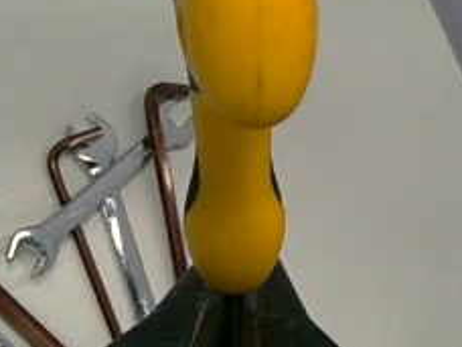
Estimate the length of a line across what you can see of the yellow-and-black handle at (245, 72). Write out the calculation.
Real size ≈ 1.4 cm
Edges: (191, 77), (310, 67)
Apparent size = √((310 − 191)² + (77 − 67)²) = 119 px
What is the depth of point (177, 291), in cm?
12.1
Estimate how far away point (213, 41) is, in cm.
8.6
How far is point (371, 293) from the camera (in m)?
0.542
